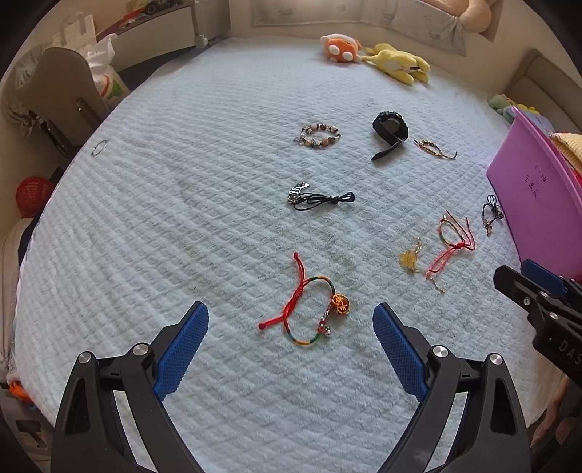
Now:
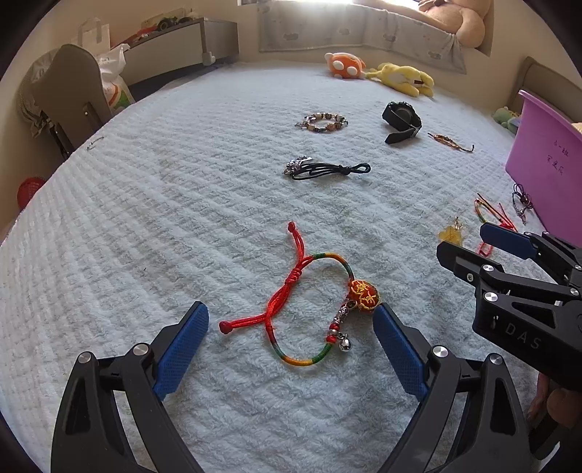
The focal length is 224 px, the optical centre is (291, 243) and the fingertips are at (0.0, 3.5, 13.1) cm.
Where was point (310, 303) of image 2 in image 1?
[308, 307]
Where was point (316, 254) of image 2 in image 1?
[312, 277]
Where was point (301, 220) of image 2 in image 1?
[301, 247]
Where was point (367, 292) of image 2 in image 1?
[342, 303]
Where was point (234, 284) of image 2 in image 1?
[261, 297]
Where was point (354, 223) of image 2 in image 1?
[338, 250]
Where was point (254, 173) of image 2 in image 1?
[264, 201]
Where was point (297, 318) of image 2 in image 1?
[301, 317]
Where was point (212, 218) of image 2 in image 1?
[238, 246]
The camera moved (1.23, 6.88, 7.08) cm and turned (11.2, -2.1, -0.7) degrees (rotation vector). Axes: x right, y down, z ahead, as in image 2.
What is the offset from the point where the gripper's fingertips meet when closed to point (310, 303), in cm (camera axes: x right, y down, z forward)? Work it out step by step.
Match in image 1: (308, 307)
Lens distortion: small
With the camera's turn undone = (308, 307) rotated by (-11.2, 2.1, 0.7) degrees = (317, 358)
Disparity in y = 358 − 303 = 55 px
Pixels from centre = 358 − 243 = 115 px
Depth = (focal length × move down − pixels from centre × move ahead) / disparity = (224 × 6.88 − 115 × 7.08) / 55 = (1541.12 − 814.2) / 55 = 726.92 / 55 = 13.2 cm
Right of the camera = (x − centre x) × depth / focal length = (310 − 291) × 13.2 / 224 = 1.1 cm
Down from the camera = (y − centre y) × depth / focal length = (303 − 243) × 13.2 / 224 = 3.5 cm
From the fingertips = (right, down, depth) − fingertips = (1.1, 3.5, 13.2) − (0.0, 3.5, 13.1) = (1.1, 0.0, 0.1) cm
Between the fingers? yes
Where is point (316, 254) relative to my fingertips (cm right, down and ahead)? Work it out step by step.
Match in image 1: (312, 277)
Lens distortion: small
With the camera's turn undone = (312, 277) rotated by (-11.2, 2.1, 0.7) degrees = (321, 324)
Disparity in y = 324 − 254 = 70 px
Pixels from centre = 324 − 243 = 81 px
Depth = (focal length × move down − pixels from centre × move ahead) / disparity = (224 × 6.88 − 81 × 7.08) / 70 = (1541.12 − 573.48) / 70 = 967.64 / 70 = 13.8 cm
Right of the camera = (x − centre x) × depth / focal length = (316 − 291) × 13.8 / 224 = 1.5 cm
Down from the camera = (y − centre y) × depth / focal length = (254 − 243) × 13.8 / 224 = 0.7 cm
From the fingertips = (right, down, depth) − fingertips = (1.5, 0.7, 13.8) − (0.0, 3.5, 13.1) = (1.5, -2.8, 0.7) cm
Between the fingers? no
